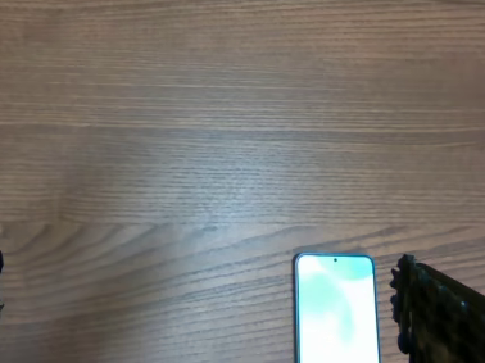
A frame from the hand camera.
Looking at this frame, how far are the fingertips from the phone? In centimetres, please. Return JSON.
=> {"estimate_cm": 32.5}
